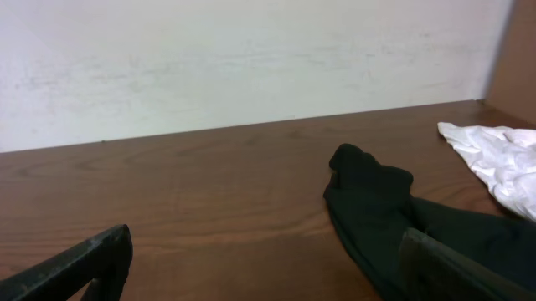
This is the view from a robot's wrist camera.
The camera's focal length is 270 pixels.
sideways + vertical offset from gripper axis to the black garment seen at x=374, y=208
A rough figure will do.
To center the black garment seen at x=374, y=208 on the tool axis, the gripper moves 0.12 m to the right and 0.12 m down.
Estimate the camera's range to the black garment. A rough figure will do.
The distance between the camera and the black garment comes out to 0.31 m.
